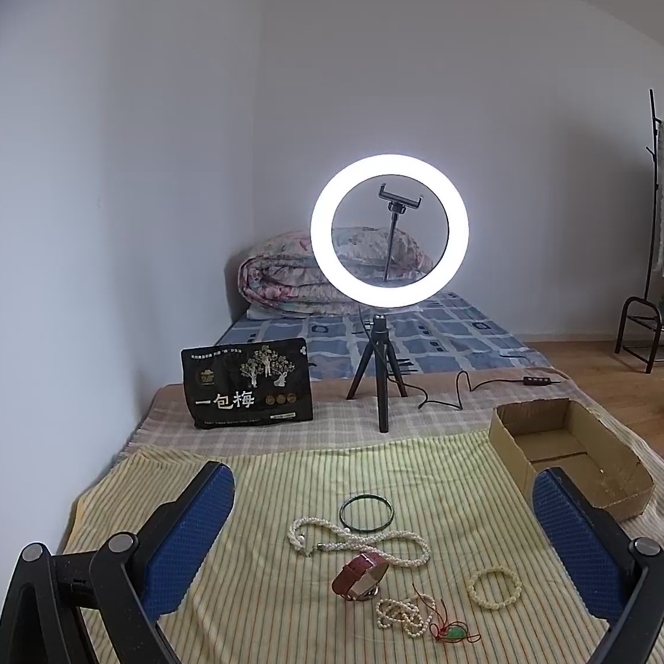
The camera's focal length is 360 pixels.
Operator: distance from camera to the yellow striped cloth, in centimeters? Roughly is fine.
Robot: I'd estimate 25 cm.
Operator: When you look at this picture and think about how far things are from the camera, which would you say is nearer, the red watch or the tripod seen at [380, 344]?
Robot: I'd say the red watch.
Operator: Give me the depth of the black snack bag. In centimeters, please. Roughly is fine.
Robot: I'd estimate 61 cm.
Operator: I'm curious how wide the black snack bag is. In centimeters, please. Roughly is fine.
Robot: 15 cm
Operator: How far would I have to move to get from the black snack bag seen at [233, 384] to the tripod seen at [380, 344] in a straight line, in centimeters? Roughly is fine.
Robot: 28 cm or so.
